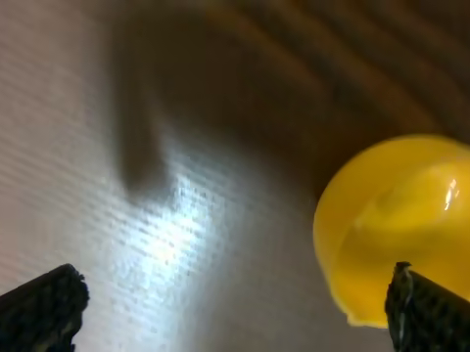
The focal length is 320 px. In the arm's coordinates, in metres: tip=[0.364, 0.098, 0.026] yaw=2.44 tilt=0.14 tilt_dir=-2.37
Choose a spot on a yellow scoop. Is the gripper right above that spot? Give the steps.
Yellow scoop: pixel (427, 204)
Where the gripper would land: (235, 232)
Gap right in the picture ≈ 0.069 m
Gap up in the picture ≈ 0.018 m
Picture right, in the arm's axes = (cos(yaw), sin(yaw)) = (cos(2.44), sin(2.44)) = (-0.764, 0.645)
Picture up, in the arm's axes = (-sin(yaw), cos(yaw)) = (-0.645, -0.764)
Move = gap right × picture right + gap up × picture up = 0.069 × (-0.764, 0.645) + 0.018 × (-0.645, -0.764) = (-0.064, 0.031) m
Target = tip + move = (0.364, 0.098) + (-0.064, 0.031) = (0.300, 0.129) m
Length of the move = √((-0.064)² + 0.031²) = 0.071 m
Lined up (within 0.02 m)? 0.071 ≥ 0.02, so no
